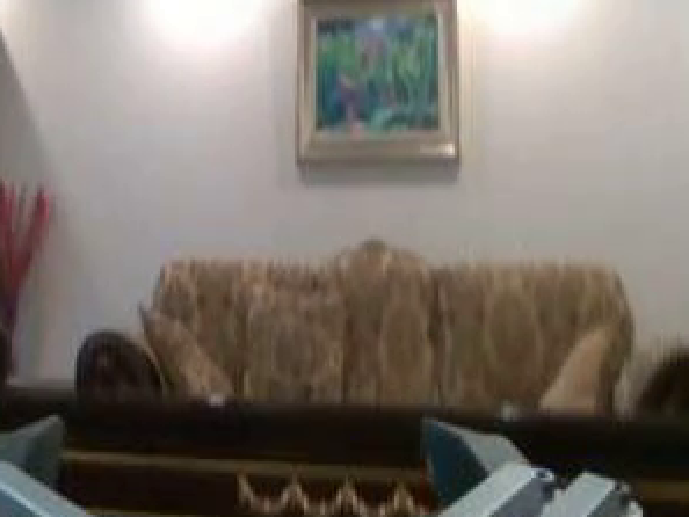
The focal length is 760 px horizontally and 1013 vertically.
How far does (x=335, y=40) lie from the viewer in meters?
3.864

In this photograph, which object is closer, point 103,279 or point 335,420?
point 335,420

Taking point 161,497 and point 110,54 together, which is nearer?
point 161,497

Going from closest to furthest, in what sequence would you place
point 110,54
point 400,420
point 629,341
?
point 400,420, point 629,341, point 110,54

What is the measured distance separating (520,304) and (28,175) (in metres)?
2.523

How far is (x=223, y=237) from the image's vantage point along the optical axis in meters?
3.795

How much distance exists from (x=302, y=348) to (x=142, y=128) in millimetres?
1344

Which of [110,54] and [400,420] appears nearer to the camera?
[400,420]

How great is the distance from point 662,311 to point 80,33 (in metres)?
3.062

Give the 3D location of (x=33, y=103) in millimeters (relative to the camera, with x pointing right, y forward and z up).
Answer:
(-1710, 3901, 642)

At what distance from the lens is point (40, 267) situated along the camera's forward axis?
379.9cm

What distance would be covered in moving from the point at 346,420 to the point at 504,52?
257.3cm

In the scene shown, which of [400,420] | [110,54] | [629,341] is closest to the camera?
[400,420]

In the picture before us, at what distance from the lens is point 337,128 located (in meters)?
3.837

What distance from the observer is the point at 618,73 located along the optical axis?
3.817 meters

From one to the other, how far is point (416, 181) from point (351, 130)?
0.370 meters

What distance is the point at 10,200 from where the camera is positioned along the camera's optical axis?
365.8cm

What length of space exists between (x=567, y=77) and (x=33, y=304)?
281.0 cm

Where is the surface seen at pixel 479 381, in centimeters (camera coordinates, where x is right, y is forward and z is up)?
(52.8, 326.4, -37.0)

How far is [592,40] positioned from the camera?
12.585 ft

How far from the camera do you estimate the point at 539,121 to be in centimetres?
380.3

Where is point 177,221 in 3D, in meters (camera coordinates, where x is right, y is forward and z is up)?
(-0.866, 3.811, 0.145)

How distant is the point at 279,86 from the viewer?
3874 millimetres
